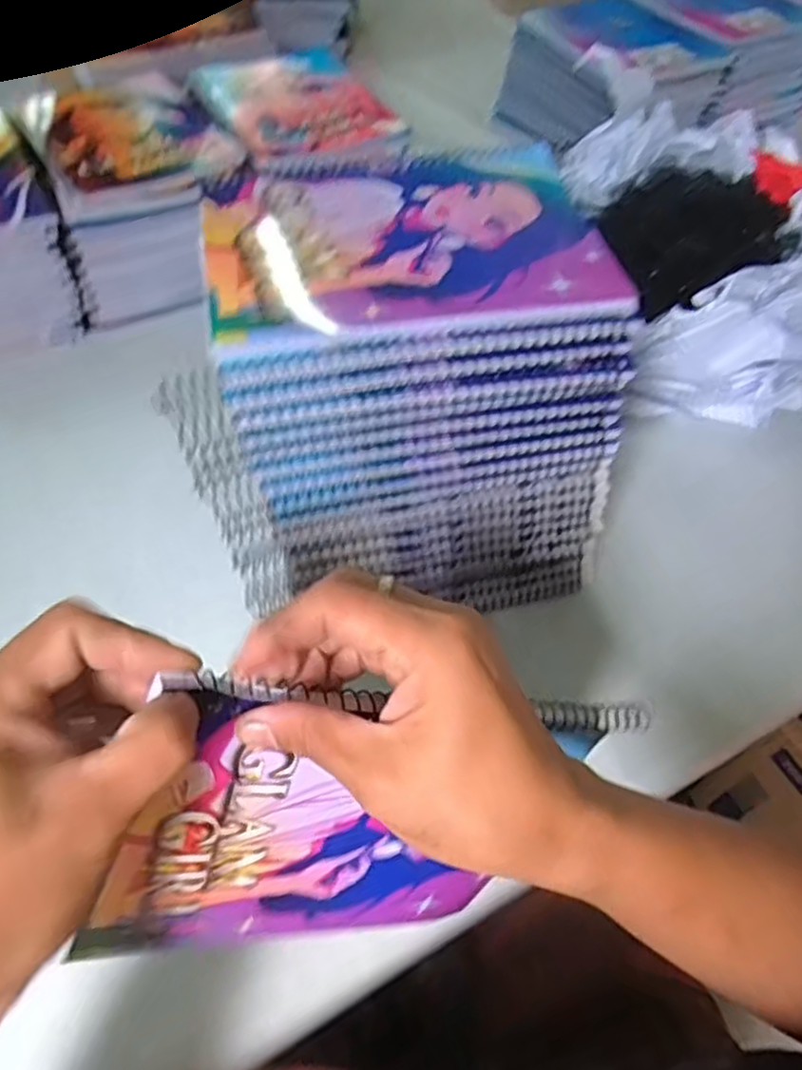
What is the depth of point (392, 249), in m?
0.358
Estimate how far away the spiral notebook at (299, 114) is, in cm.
68.7
